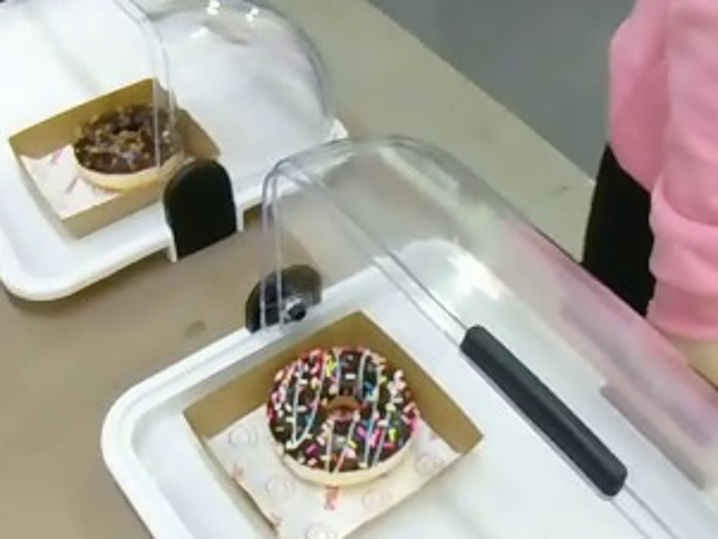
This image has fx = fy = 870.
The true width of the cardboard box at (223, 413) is 14.0cm.
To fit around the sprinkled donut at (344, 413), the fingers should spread 8.8cm.
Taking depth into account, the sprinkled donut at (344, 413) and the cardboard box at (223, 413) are 8.0cm apart.
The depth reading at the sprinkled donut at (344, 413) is 52.5cm.
